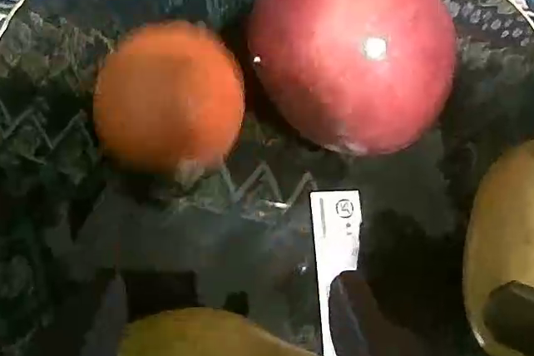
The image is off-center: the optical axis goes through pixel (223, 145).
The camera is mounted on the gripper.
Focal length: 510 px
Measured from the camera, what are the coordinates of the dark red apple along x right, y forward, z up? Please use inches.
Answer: (1.4, 5.4, 1.1)
